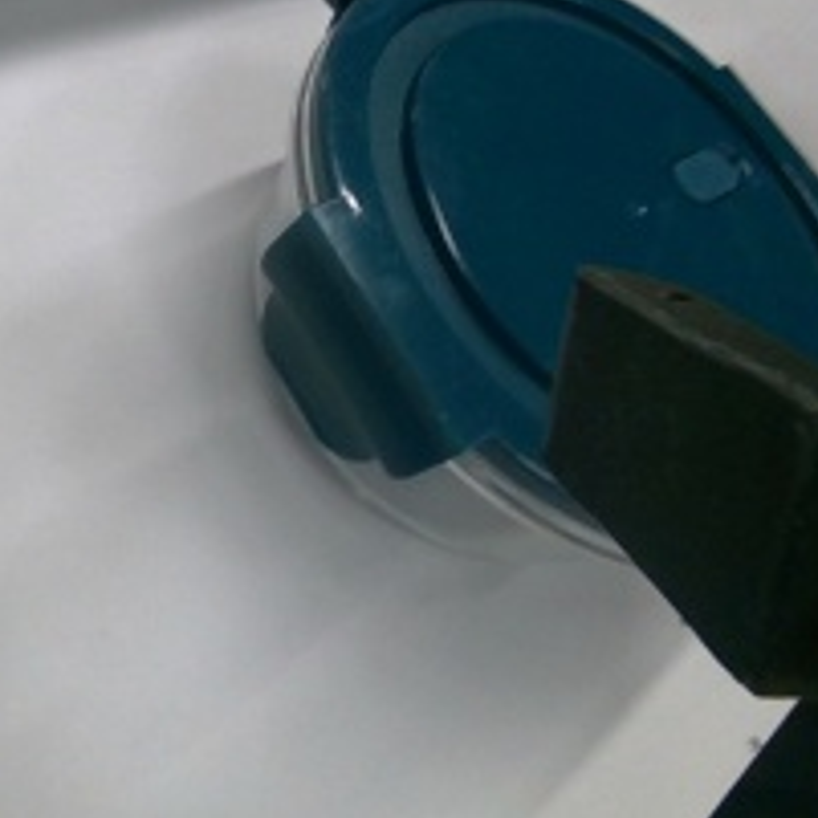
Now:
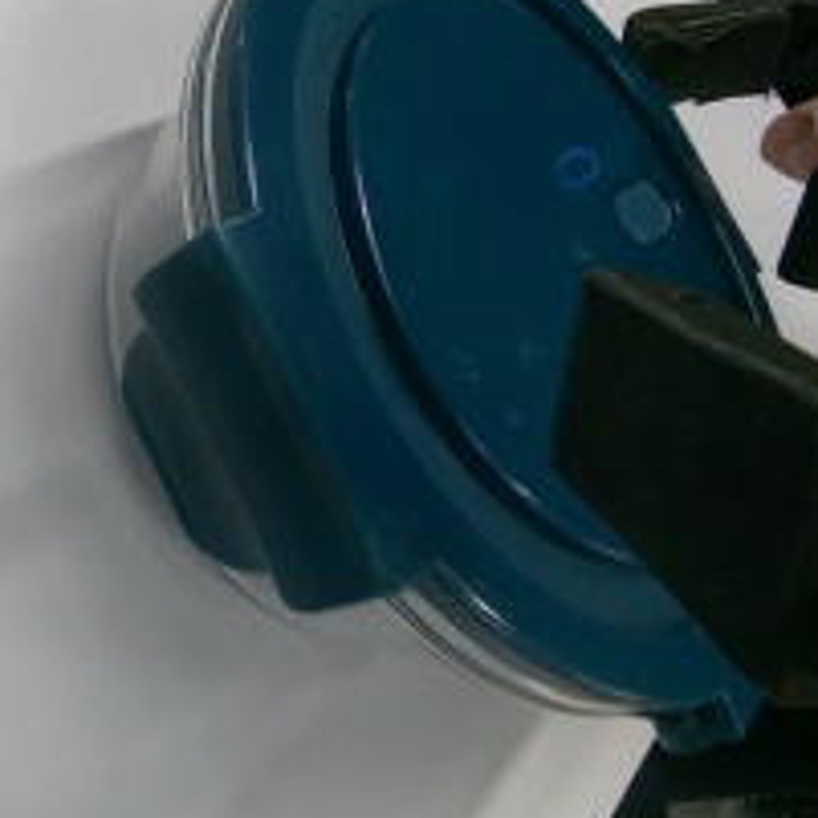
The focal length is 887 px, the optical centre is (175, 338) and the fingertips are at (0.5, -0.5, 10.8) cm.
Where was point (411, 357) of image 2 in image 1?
[476, 295]
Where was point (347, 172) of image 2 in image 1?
[417, 173]
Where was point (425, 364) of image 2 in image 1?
[487, 299]
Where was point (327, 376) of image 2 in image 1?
[403, 307]
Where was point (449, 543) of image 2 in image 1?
[510, 421]
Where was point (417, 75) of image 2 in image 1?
[476, 88]
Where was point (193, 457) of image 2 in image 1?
[314, 378]
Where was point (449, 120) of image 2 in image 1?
[506, 119]
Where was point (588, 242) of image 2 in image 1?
[644, 202]
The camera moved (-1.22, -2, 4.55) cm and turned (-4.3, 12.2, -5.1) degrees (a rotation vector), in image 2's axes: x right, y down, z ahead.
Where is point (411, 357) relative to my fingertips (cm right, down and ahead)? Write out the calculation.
Match in image 1: (476, 295)
Lens distortion: small
With the camera's turn undone = (476, 295) rotated by (4.3, -12.2, 5.1) degrees = (283, 249)
Disparity in x = 283 − 411 = -128 px
Pixels from centre = 283 − 175 = 108 px
Depth = (focal length × move right − pixels from centre × move ahead) / disparity = (887 × (-1.22) − 108 × 4.55) / (-128) = (-1082.14 − 491.4) / (-128) = -1573.54 / (-128) = 12.3 cm
Right of the camera = (x − centre x) × depth / focal length = (411 − 175) × 12.3 / 887 = 3.3 cm
Down from the camera = (y − centre y) × depth / focal length = (357 − 338) × 12.3 / 887 = 0.3 cm
From the fingertips = (right, down, depth) − fingertips = (3.3, 0.3, 12.3) − (0.5, -0.5, 10.8) = (2.8, 0.8, 1.5) cm
Between the fingers? maybe
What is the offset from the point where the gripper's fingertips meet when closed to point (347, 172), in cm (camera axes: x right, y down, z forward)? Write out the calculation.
Match in image 1: (417, 173)
Lens distortion: small
With the camera's turn undone = (417, 173) rotated by (4.3, -12.2, 5.1) degrees = (241, 124)
Disparity in x = 241 − 347 = -106 px
Pixels from centre = 241 − 175 = 66 px
Depth = (focal length × move right − pixels from centre × move ahead) / disparity = (887 × (-1.22) − 66 × 4.55) / (-106) = (-1082.14 − 300.3) / (-106) = -1382.44 / (-106) = 13.0 cm
Right of the camera = (x − centre x) × depth / focal length = (347 − 175) × 13.0 / 887 = 2.5 cm
Down from the camera = (y − centre y) × depth / focal length = (172 − 338) × 13.0 / 887 = -2.4 cm
From the fingertips = (right, down, depth) − fingertips = (2.5, -2.4, 13.0) − (0.5, -0.5, 10.8) = (2.0, -1.9, 2.2) cm
Between the fingers? no
